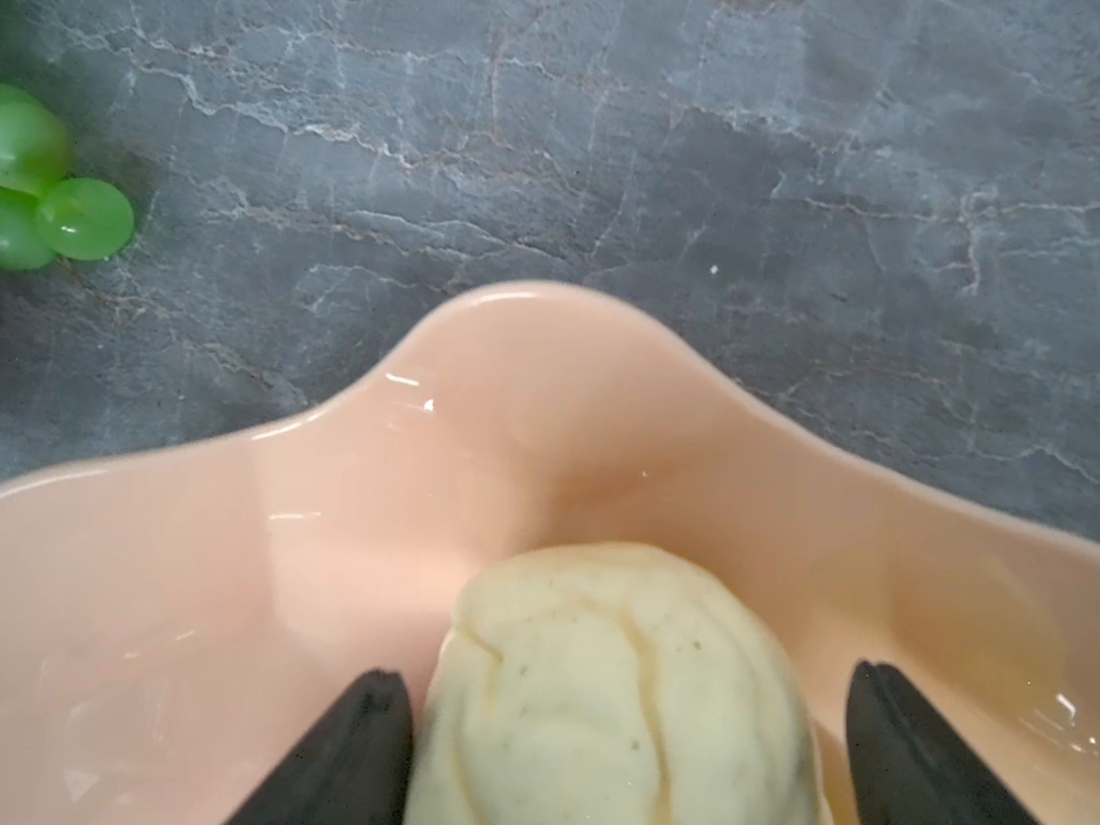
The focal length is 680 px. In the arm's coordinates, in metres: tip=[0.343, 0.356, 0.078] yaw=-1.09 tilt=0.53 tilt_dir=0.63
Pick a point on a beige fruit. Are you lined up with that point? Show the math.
Beige fruit: pixel (611, 740)
Spot straight below the gripper: (617, 700)
Gap right in the image ≈ 0.001 m
Gap up in the image ≈ 0.003 m
Image right, in the arm's axes = (cos(yaw), sin(yaw)) = (cos(-1.09), sin(-1.09)) = (0.462, -0.887)
Image up, in the arm's axes = (-sin(yaw), cos(yaw)) = (0.887, 0.462)
Move = gap right * image right + gap up * image up = 0.001 * (0.462, -0.887) + 0.003 * (0.887, 0.462) = (0.003, 0.000) m
Goal = tip + move = (0.343, 0.356) + (0.003, 0.000) = (0.346, 0.356) m
Length of the move = sqrt(0.003^2 + 0.000^2) = 0.003 m
Lined up (within 0.02 m)? 0.003 < 0.02, so yes
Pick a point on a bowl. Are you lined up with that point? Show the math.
Bowl: pixel (201, 605)
Spot straight below the gripper: (617, 700)
Gap right in the image ≈ -0.082 m
Gap up in the image ≈ 0.000 m
Image right, in the arm's axes = (cos(yaw), sin(yaw)) = (cos(-1.09), sin(-1.09)) = (0.462, -0.887)
Image up, in the arm's axes = (-sin(yaw), cos(yaw)) = (0.887, 0.462)
Move = gap right * image right + gap up * image up = -0.082 * (0.462, -0.887) + 0.000 * (0.887, 0.462) = (-0.038, 0.073) m
Goal = tip + move = (0.343, 0.356) + (-0.038, 0.073) = (0.305, 0.429) m
Length of the move = sqrt((-0.038)^2 + 0.073^2) = 0.082 m
Lined up (within 0.02 m)? 0.082 >= 0.02, so no
